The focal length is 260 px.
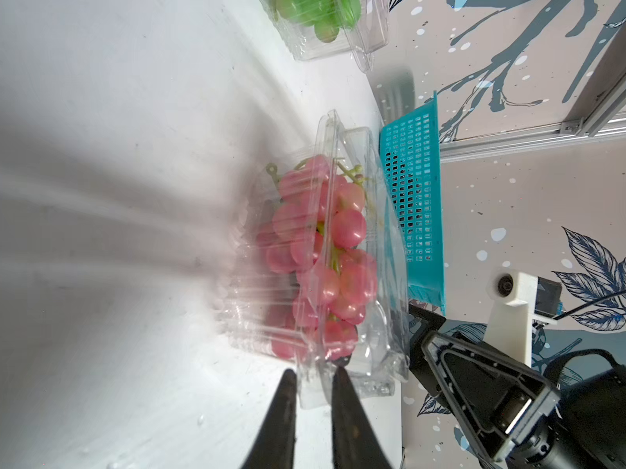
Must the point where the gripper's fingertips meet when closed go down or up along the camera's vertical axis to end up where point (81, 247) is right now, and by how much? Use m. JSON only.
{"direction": "up", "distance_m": 0.045}

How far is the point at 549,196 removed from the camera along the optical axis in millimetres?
612

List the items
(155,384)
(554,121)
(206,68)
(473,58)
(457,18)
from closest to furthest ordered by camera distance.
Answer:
(155,384)
(206,68)
(457,18)
(473,58)
(554,121)

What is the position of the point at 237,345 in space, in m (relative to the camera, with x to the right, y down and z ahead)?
(-0.042, 0.059, 0.150)

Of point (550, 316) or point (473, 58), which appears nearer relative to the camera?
point (550, 316)

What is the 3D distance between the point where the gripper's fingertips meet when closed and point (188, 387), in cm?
6.4

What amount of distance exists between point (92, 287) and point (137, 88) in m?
0.070

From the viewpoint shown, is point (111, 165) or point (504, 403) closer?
point (111, 165)

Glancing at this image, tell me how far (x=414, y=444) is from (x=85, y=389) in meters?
0.803

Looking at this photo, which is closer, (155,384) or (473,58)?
(155,384)

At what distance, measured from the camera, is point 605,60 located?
45.1cm

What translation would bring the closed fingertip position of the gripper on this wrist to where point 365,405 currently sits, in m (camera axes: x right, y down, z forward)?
(0.074, 0.178, 0.283)

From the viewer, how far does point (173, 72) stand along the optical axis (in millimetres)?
113

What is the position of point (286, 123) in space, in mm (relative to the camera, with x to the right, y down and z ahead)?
(-20, -80, 202)

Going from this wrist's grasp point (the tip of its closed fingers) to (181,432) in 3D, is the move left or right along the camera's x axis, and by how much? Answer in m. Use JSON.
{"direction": "left", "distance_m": 0.058}

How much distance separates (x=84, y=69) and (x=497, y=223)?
30.52 inches

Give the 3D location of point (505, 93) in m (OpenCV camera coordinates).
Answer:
(0.399, -0.273, 0.539)

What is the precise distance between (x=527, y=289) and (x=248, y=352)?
0.241 m

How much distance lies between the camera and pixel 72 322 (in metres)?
0.083

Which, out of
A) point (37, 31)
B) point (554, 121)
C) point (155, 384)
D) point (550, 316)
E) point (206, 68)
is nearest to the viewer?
point (37, 31)

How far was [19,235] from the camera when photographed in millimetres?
72

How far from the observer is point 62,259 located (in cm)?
8.1

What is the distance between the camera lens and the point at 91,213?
87 millimetres

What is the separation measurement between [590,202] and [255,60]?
767mm

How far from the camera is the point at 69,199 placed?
82 mm

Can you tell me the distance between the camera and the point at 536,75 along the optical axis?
1.611ft

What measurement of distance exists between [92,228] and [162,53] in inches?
2.86
